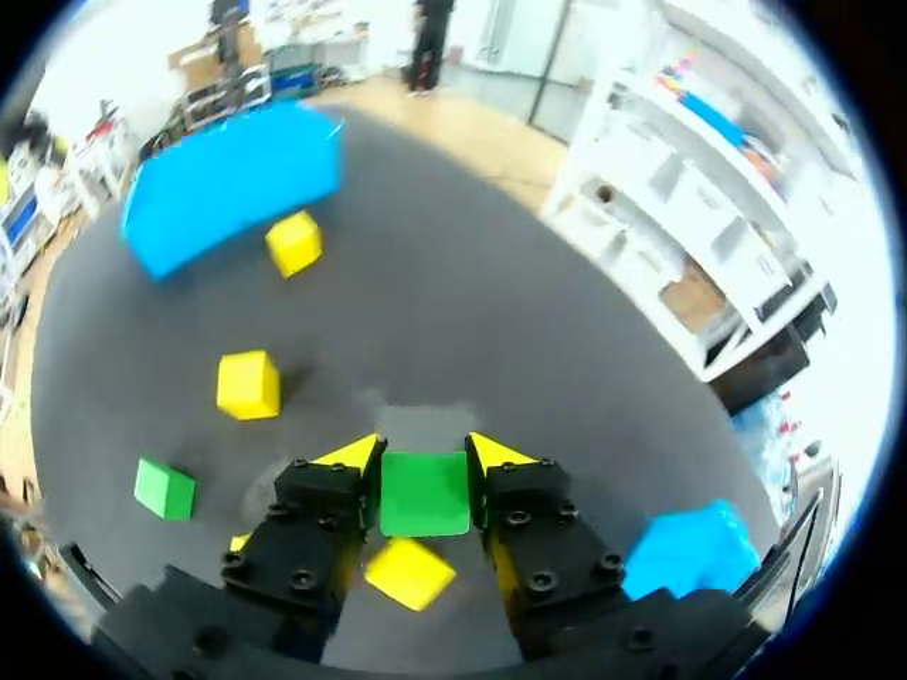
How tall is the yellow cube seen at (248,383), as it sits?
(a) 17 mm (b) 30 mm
(b)
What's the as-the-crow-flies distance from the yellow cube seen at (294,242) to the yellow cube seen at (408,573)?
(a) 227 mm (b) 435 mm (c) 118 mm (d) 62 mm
(a)
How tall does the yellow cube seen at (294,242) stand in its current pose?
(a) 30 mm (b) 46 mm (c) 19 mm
(a)
